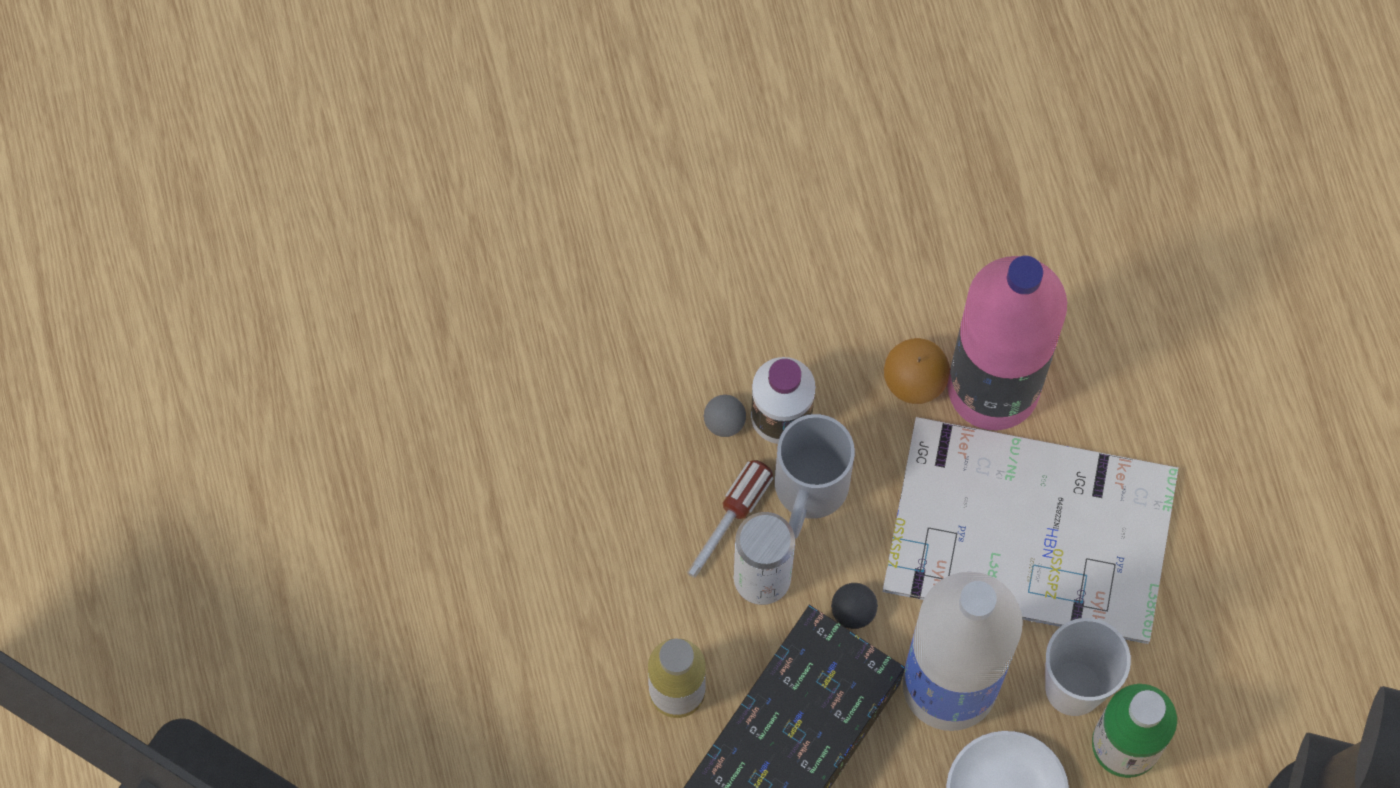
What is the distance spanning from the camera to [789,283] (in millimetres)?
3136

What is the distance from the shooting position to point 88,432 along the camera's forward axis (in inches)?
121.57

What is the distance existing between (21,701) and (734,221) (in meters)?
0.84

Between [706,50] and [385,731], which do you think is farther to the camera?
[706,50]

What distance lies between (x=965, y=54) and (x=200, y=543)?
34.53 inches

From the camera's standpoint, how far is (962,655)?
2767 mm

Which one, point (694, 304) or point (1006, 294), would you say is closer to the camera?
point (1006, 294)

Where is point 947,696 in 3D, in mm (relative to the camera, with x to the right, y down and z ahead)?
(217, 265, 2876)

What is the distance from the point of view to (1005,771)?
2.98 meters

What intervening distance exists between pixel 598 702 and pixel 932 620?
38.3 centimetres

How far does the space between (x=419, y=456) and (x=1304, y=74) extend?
937mm

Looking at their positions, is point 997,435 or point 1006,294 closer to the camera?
point 1006,294

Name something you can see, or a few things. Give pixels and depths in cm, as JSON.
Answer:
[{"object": "bottle", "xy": [1006, 342], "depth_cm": 286.5}, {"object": "mug", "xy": [813, 468], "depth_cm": 307.4}]

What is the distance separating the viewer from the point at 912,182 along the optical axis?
3168 millimetres

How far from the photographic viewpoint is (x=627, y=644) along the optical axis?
3025 mm

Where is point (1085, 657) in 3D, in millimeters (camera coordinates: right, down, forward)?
(352, 241, 3000)

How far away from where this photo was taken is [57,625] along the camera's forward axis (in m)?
3.03

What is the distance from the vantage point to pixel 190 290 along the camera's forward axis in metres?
3.13
